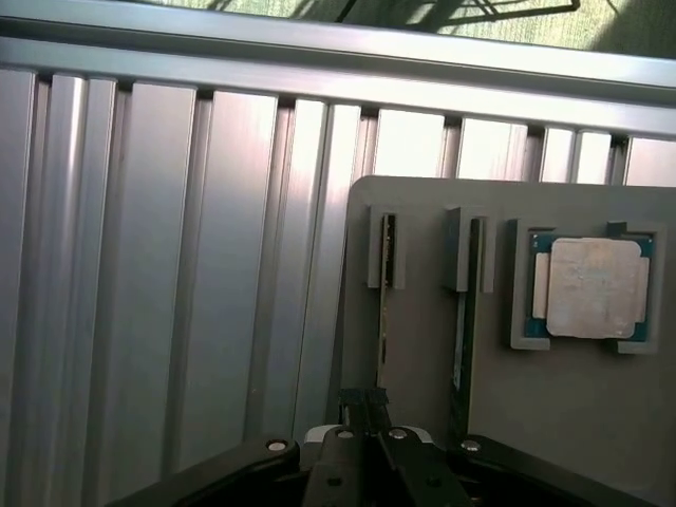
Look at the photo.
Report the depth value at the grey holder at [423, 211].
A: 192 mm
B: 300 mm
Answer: A
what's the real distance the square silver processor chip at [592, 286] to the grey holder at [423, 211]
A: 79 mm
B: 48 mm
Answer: A
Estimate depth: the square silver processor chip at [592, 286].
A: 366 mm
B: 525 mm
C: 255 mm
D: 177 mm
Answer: D
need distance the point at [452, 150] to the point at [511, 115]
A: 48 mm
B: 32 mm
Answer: B
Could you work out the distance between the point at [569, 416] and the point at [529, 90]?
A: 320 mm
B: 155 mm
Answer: B
